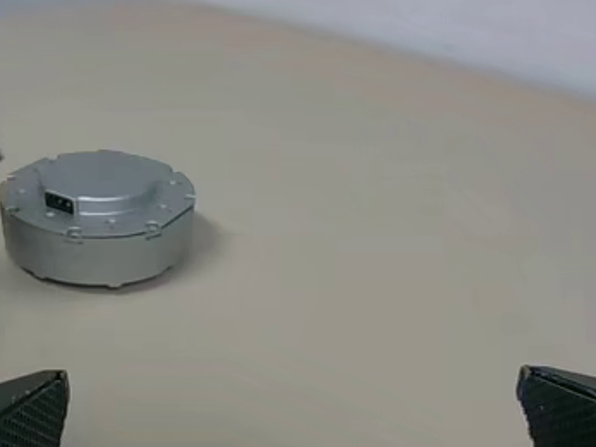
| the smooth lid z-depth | 13 inches |
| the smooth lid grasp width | 3 inches |
